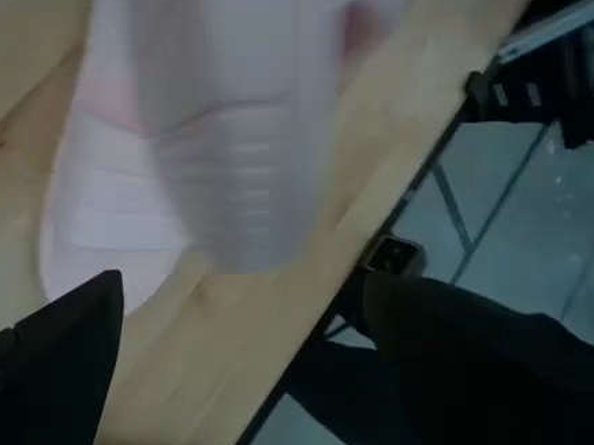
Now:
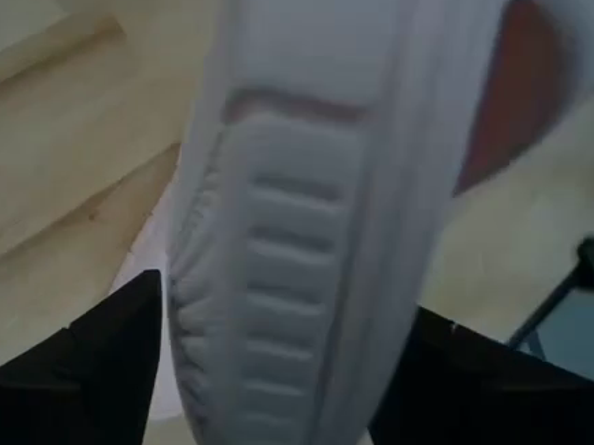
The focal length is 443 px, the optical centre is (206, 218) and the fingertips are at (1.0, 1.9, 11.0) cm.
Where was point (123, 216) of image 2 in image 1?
[33, 138]
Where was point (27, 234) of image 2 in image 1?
out of view
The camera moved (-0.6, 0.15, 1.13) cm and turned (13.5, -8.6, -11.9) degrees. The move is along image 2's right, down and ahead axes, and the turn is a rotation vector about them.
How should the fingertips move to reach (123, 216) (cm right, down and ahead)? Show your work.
In image 1: (33, 138)
Lens distortion: small
Corrected for the turn = (33, 138) rotated by (-13.5, 8.6, 11.9) degrees = (117, 219)
Disparity in x = 117 - 123 = -6 px, too small to triangulate
Depth by eye ≈ 26.7 cm
Right of the camera = (x - centre x) * depth / focal length = (123 - 206) * 26.7 / 443 = -5.0 cm
Down from the camera = (y - centre y) * depth / focal length = (216 - 218) * 26.7 / 443 = -0.1 cm
Offset = (right, down, depth) - fingertips = (-5.0, -0.1, 26.7) - (1.0, 1.9, 11.0) = (-6.0, -2.0, 15.7) cm
Between the fingers? no
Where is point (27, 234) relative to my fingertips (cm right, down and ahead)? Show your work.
In image 1: out of view, so can't triangulate
Depth by eye ≈ 24.6 cm
Right of the camera = (x - centre x) * depth / focal length = (27 - 206) * 24.6 / 443 = -9.9 cm
Down from the camera = (y - centre y) * depth / focal length = (234 - 218) * 24.6 / 443 = 0.9 cm
Offset = (right, down, depth) - fingertips = (-9.9, 0.9, 24.6) - (1.0, 1.9, 11.0) = (-10.9, -1.0, 13.6) cm
Between the fingers? no
